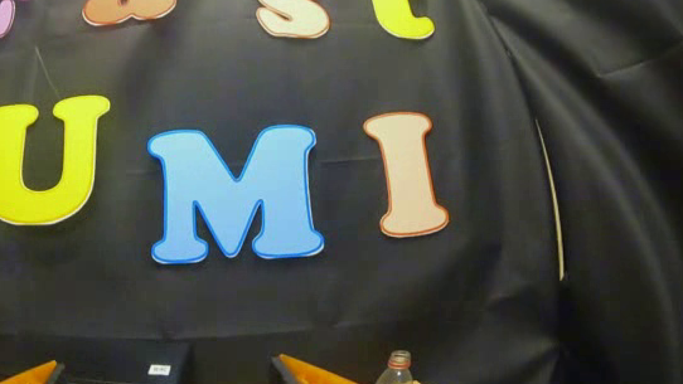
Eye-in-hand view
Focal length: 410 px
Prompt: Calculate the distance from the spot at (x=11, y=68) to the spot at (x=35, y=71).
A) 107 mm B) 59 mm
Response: B

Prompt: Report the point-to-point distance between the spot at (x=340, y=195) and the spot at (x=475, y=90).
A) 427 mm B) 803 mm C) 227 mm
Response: A

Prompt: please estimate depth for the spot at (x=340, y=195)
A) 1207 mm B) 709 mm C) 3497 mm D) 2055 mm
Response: B

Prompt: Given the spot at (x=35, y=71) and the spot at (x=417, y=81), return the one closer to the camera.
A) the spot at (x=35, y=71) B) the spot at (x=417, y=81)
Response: A

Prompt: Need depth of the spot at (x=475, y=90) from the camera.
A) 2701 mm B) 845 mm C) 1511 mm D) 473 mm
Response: B

